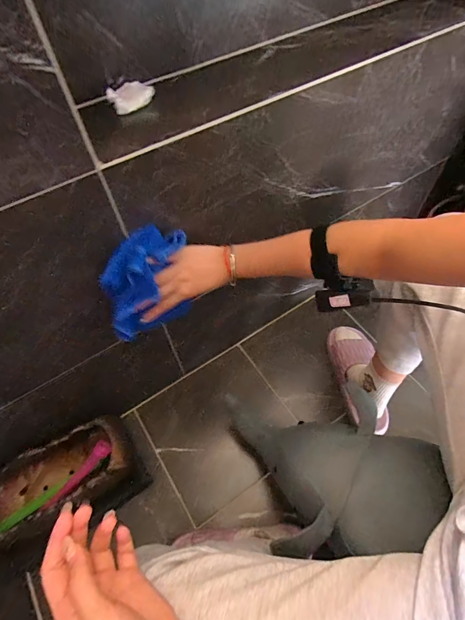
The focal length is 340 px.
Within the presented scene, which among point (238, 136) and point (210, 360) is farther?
point (210, 360)

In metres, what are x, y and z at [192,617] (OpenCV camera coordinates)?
(-0.032, 0.247, 0.269)

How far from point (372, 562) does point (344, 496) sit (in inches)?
4.23

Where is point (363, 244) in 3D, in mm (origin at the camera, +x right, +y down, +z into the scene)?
(142, -71, 365)

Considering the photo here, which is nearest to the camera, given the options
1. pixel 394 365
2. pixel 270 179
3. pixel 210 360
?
pixel 270 179

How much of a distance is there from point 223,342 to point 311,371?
0.23m

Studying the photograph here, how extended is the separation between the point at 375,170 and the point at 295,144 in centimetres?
27.5

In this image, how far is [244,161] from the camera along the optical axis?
46.0cm

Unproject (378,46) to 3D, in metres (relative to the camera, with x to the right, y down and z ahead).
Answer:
(0.231, -0.416, 0.529)

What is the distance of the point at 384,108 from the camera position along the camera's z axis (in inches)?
22.13

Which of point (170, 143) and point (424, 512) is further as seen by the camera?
point (424, 512)

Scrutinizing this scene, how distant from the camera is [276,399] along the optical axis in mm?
823

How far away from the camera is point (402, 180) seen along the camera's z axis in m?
0.77

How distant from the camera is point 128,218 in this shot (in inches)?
16.33

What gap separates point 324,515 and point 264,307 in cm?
50.4

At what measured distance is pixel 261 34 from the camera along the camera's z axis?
495 millimetres

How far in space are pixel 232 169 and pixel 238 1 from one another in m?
0.22

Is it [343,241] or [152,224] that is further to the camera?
[152,224]

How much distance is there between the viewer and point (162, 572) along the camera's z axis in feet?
1.02

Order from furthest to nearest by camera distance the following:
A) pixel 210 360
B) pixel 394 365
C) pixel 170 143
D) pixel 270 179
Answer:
1. pixel 210 360
2. pixel 394 365
3. pixel 270 179
4. pixel 170 143

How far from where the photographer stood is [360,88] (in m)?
0.49

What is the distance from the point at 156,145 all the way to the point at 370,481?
52.4 centimetres

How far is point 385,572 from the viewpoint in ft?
1.12
